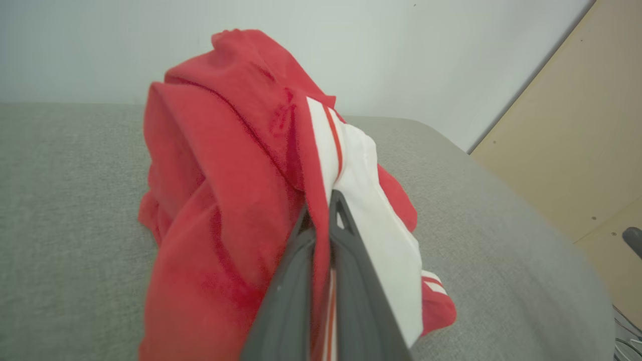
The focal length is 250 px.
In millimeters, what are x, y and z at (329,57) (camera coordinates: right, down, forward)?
(18, -281, 497)

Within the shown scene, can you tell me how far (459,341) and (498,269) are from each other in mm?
128

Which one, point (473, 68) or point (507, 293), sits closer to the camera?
point (507, 293)

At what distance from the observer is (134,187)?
16.1cm

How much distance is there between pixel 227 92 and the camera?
0.355ft

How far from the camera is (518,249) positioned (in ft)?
1.020

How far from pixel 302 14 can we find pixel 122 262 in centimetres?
46.2

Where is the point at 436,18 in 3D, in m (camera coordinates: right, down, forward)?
(0.278, -0.421, 0.563)

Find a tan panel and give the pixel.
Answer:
(577, 151)

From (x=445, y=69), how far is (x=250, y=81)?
0.779 metres

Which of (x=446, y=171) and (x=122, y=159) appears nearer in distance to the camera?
(x=122, y=159)

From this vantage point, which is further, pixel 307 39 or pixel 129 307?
pixel 307 39

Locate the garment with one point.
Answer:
[225,176]

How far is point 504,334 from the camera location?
20.1 centimetres

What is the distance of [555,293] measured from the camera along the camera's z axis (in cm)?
27.9

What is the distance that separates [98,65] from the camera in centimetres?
32.1

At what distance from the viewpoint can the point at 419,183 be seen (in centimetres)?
32.4

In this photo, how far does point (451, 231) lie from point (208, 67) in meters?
0.277

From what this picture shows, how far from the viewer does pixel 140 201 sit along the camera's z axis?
5.95 inches
